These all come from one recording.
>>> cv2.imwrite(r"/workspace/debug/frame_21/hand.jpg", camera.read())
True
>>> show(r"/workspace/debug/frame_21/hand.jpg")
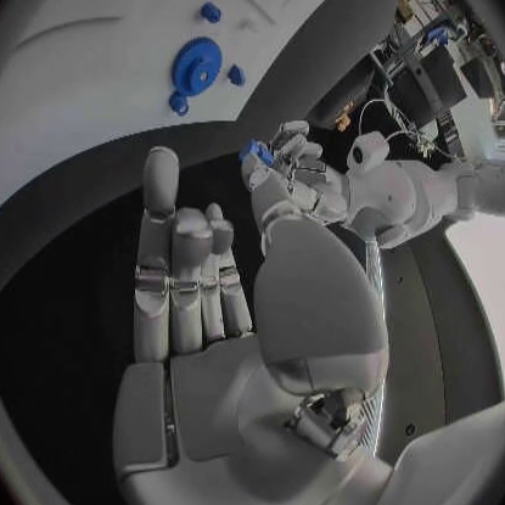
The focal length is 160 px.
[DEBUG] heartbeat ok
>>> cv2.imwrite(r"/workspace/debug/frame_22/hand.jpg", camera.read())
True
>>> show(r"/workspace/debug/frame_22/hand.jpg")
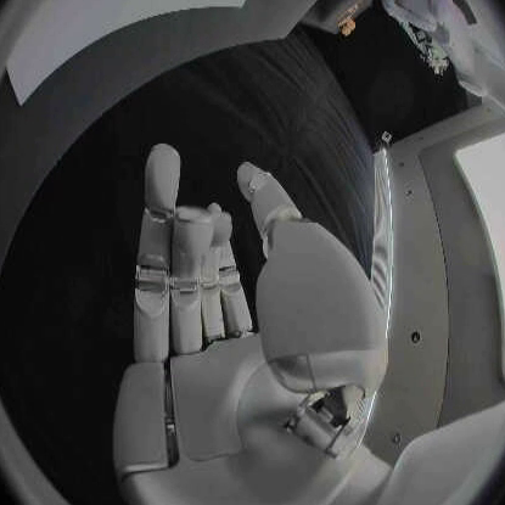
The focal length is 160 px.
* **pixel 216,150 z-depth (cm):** 63
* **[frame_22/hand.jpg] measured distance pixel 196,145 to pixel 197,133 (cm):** 5
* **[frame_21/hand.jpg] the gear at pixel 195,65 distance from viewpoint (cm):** 12
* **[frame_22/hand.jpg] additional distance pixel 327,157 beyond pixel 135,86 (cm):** 94
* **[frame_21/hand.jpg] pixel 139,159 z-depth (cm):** 19
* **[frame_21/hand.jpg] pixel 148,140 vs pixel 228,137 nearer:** pixel 148,140
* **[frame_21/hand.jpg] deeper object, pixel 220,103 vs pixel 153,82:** pixel 220,103
